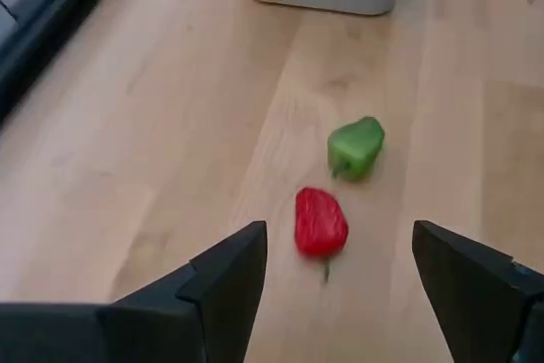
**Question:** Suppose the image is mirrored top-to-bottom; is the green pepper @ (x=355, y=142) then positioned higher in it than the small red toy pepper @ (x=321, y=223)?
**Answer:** No

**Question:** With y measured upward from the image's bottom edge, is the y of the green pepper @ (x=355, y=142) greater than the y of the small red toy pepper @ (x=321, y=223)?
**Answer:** Yes

